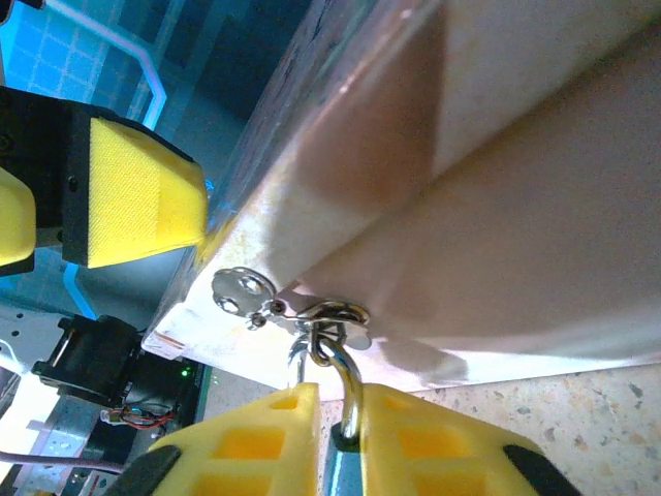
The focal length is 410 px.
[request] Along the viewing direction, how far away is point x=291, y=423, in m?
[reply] 0.072 meters
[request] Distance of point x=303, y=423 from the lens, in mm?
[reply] 71 millimeters
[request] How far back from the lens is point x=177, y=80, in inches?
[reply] 24.4 inches
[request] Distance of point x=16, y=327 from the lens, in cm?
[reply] 39.5 centimeters
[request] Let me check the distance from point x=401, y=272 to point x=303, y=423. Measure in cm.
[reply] 3.2 centimeters
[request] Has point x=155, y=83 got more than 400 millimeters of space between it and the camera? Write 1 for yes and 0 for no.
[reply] 1
